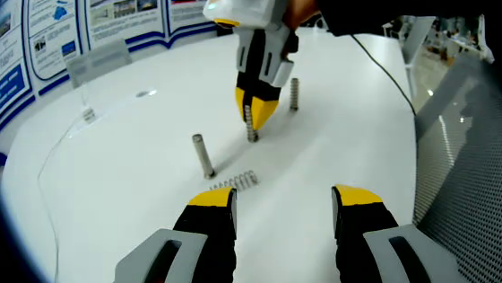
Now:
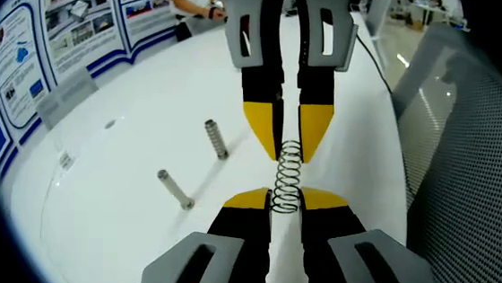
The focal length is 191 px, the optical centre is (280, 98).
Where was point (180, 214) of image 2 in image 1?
[202, 182]
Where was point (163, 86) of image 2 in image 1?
[201, 72]
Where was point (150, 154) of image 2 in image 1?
[180, 126]
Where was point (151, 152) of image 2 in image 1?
[181, 124]
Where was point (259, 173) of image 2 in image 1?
[283, 160]
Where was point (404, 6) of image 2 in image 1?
[441, 41]
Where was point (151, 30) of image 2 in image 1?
[192, 20]
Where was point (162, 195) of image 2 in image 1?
[185, 162]
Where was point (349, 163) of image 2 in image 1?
[366, 166]
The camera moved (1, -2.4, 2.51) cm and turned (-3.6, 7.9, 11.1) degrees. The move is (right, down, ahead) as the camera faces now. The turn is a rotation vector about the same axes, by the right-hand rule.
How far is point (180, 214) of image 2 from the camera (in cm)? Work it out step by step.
Same point in image 1: (202, 182)
Lens distortion: too large to triangulate
Depth ~ 16.1 cm
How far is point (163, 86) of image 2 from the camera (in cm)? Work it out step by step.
Same point in image 1: (201, 72)
Lens distortion: too large to triangulate
Depth ~ 48.0 cm
